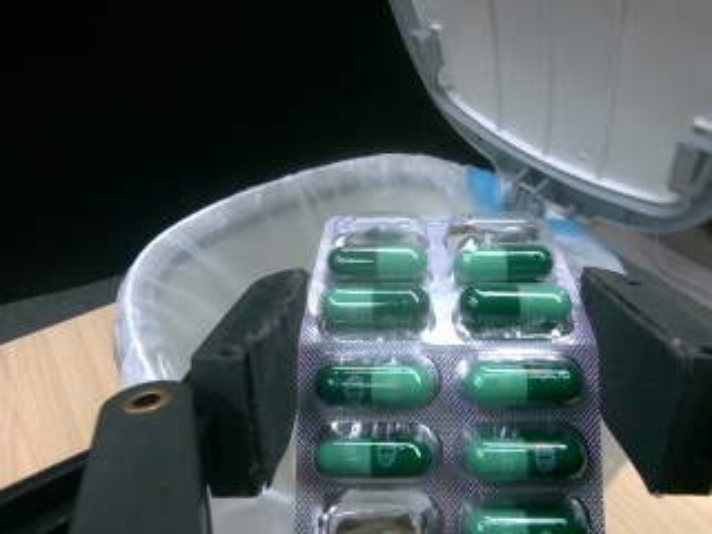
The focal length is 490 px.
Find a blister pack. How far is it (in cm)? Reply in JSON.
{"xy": [448, 439], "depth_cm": 7.6}
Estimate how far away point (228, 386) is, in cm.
6.5
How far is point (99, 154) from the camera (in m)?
0.704
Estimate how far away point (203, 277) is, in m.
0.240
